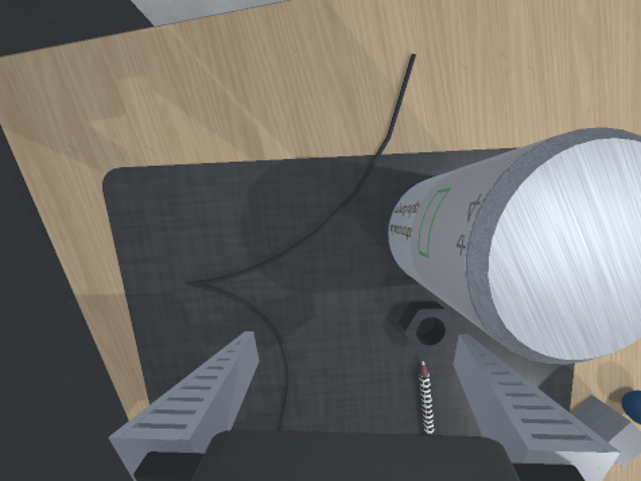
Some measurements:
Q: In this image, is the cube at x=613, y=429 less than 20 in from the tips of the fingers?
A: yes
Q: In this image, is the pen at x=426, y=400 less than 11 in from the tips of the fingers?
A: yes
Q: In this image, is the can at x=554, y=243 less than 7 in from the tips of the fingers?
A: yes
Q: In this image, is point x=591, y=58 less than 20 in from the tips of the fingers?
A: yes
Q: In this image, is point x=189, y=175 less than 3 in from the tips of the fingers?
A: no
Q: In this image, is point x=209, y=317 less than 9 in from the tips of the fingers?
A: yes
